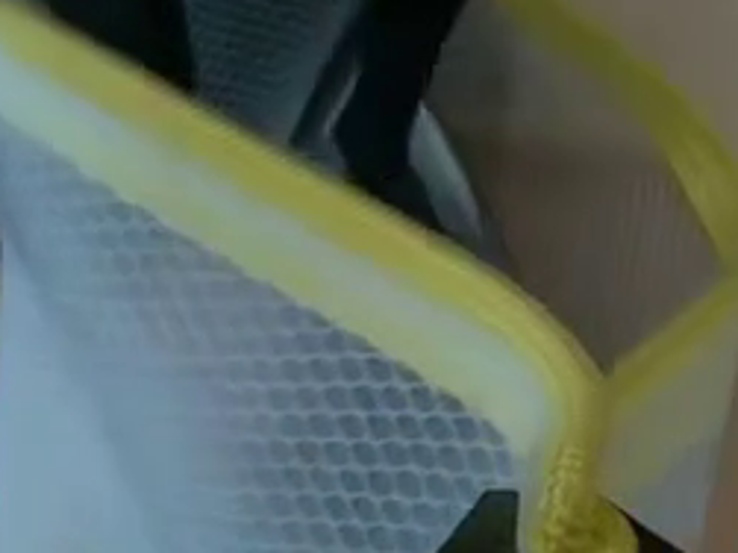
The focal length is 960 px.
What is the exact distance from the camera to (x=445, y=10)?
17.3 cm

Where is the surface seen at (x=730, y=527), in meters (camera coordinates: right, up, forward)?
(0.085, -0.059, 0.214)

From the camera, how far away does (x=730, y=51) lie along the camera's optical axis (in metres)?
0.271

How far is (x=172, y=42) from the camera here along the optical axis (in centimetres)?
17.6

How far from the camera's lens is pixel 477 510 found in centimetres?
9.4

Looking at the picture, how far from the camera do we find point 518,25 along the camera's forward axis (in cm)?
30.1

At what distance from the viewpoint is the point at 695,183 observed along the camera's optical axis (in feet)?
0.831

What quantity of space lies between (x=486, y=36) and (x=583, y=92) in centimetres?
4.2

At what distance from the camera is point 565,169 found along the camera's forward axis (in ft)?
0.893

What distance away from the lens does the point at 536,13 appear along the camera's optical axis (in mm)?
301

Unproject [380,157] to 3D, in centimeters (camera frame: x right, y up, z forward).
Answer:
(0.3, 2.3, 18.9)

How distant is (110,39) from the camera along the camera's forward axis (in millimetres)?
168

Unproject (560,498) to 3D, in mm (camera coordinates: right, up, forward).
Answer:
(19, -22, 91)
